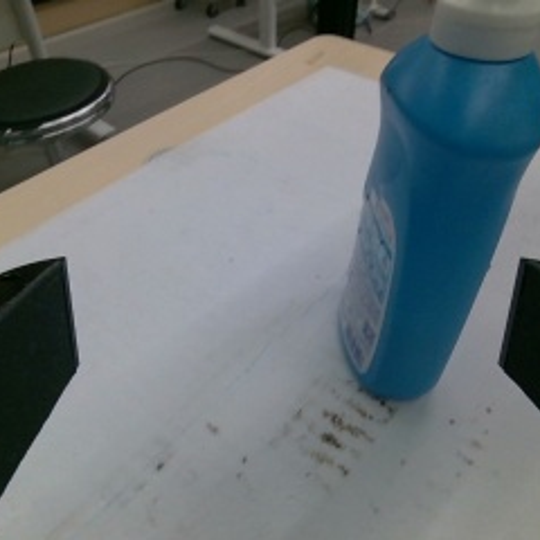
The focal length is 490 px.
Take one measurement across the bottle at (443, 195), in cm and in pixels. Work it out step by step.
Physical size ≈ 6.1 cm
Endpoints: (366, 181), (510, 208)
Size in pixels = √((510 − 366)² + (208 − 181)²) = 147 px
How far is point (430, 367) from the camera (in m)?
0.233
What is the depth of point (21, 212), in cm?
40.9
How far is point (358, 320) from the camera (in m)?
0.250
